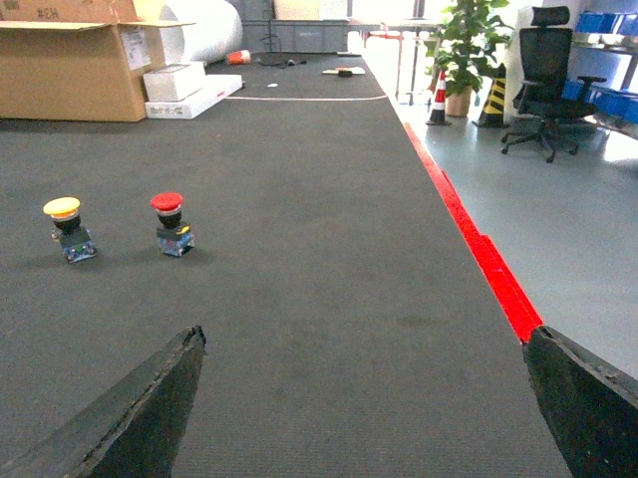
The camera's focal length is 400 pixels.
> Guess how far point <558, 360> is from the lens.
About 8.8 centimetres from the camera.
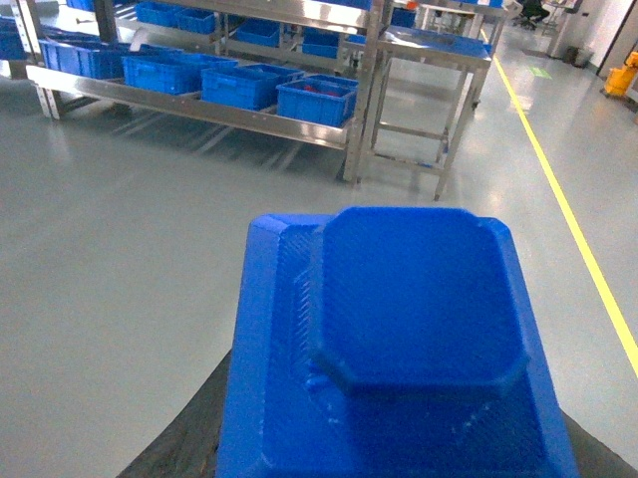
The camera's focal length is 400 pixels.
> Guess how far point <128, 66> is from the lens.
About 212.3 centimetres from the camera.
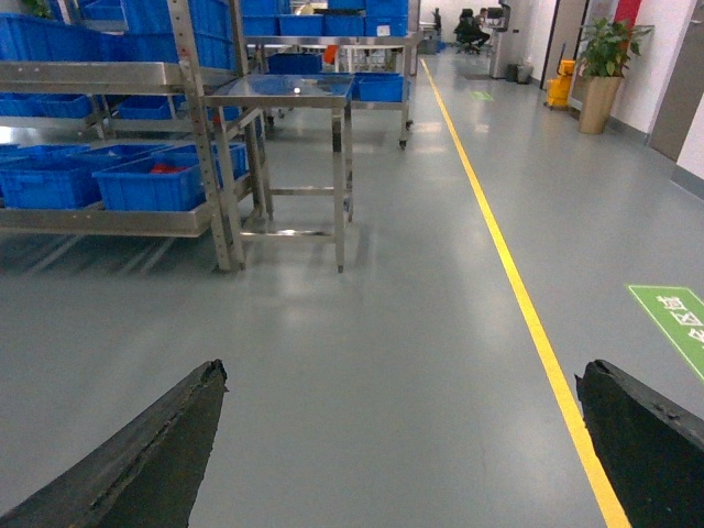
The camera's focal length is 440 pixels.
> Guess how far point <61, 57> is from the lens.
About 169.4 centimetres from the camera.
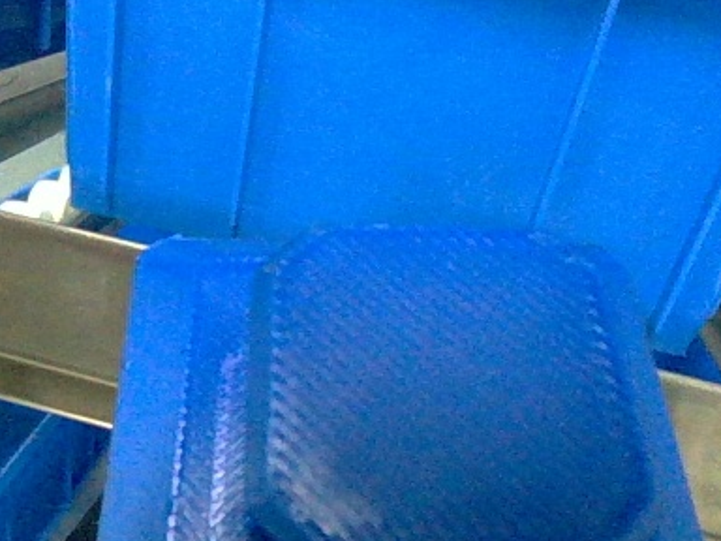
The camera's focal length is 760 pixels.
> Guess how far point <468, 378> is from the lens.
About 6.7 centimetres from the camera.
